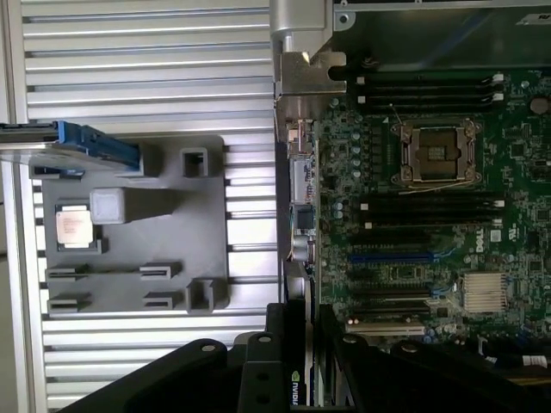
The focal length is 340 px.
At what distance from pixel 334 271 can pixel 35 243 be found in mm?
362

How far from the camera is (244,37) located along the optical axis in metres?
0.394

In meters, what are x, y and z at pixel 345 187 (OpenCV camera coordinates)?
(0.078, -0.026, 0.380)

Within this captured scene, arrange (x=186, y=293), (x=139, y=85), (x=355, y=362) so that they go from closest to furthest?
(x=355, y=362) < (x=186, y=293) < (x=139, y=85)

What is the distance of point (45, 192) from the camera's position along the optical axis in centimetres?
40.1

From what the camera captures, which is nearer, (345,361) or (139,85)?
(345,361)

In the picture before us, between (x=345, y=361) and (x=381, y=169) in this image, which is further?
(x=381, y=169)

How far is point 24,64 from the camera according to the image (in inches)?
15.78

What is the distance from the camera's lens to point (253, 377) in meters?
0.088

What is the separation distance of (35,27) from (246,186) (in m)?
0.313

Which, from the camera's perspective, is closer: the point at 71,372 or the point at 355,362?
the point at 355,362

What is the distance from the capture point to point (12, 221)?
40.9cm

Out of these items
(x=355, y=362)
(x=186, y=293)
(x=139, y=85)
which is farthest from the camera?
(x=139, y=85)

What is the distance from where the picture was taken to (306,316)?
0.155 metres

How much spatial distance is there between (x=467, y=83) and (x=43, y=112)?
49.1 centimetres

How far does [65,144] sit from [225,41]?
9.11 inches

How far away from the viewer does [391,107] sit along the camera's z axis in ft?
1.229

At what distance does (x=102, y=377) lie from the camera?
420 mm

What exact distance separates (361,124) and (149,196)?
0.237 m

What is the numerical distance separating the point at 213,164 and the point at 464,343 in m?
0.352

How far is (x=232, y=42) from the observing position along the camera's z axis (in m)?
0.395

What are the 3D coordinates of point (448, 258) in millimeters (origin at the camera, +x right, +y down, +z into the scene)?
(197, 55, 385)

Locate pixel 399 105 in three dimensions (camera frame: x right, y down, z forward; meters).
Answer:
(0.137, -0.116, 0.374)
